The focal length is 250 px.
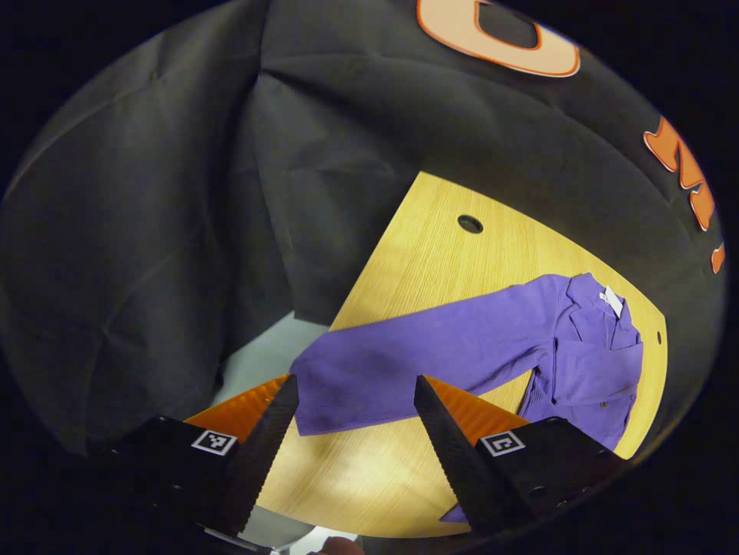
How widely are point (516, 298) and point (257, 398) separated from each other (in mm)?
291

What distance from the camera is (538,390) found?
0.195 m

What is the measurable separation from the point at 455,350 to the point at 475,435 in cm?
15.1

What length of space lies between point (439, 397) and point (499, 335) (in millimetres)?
154

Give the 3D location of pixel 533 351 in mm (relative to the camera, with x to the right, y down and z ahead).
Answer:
(187, 93, 223)

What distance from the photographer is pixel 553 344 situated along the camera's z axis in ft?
0.763

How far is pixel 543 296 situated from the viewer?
0.888 feet

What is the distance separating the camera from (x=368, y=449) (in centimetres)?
16.3

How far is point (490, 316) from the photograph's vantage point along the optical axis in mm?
245

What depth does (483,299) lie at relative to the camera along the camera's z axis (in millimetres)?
256

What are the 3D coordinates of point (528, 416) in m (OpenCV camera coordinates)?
(0.170, 0.163, 0.178)

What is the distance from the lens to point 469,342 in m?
0.225

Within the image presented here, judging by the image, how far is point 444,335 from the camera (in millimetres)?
227

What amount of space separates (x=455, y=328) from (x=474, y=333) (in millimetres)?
23

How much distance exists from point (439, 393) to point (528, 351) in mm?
175

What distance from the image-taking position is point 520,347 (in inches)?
8.90

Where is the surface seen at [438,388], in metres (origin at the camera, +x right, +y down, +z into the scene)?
(0.041, 0.073, 0.126)

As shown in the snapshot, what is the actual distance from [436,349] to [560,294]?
0.739 feet
